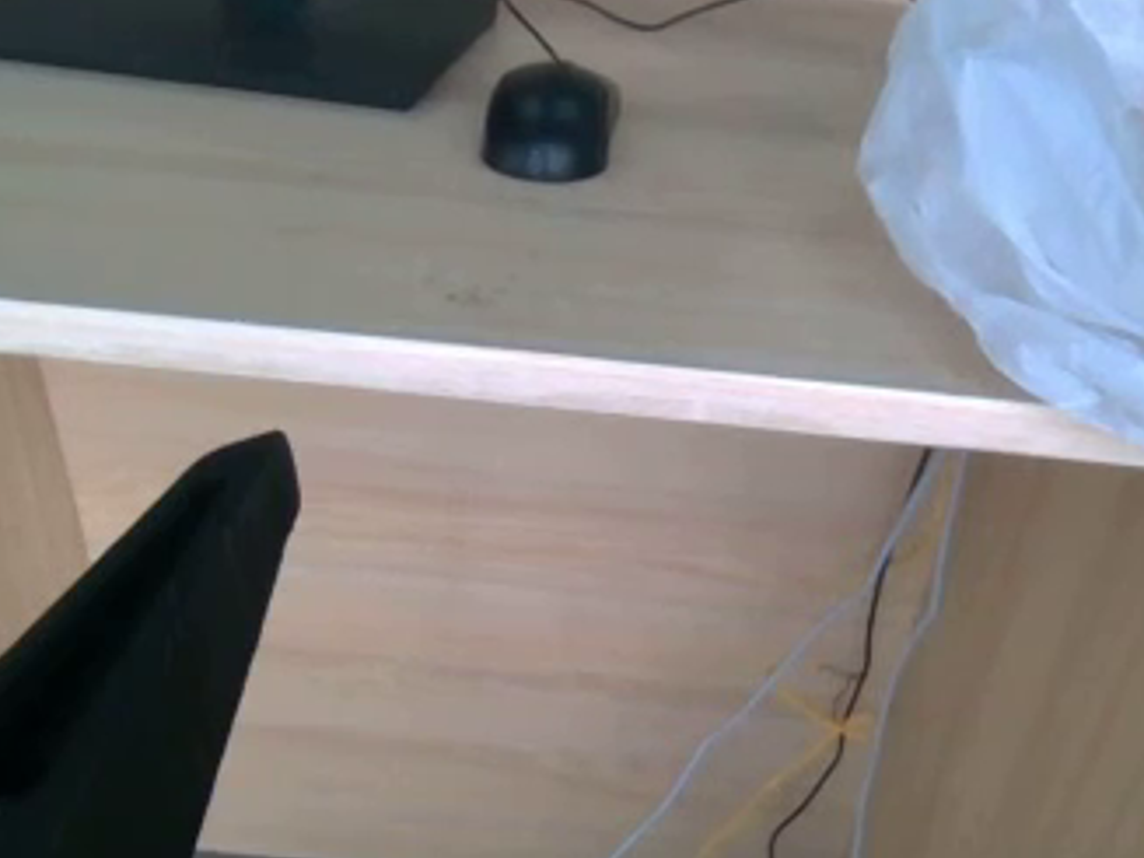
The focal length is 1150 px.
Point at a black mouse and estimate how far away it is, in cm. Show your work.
Position in the image: (551, 110)
Edge pixels: (488, 122), (613, 122)
Size in the image = 613 - 488 = 125 px
Physical size ≈ 4.7 cm
Distance from the camera = focal length * physical size / size in the image = 1150 * 4.7 / 125 = 43.2 cm
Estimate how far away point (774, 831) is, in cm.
111.0
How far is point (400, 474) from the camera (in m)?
0.911
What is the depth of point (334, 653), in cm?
103.4
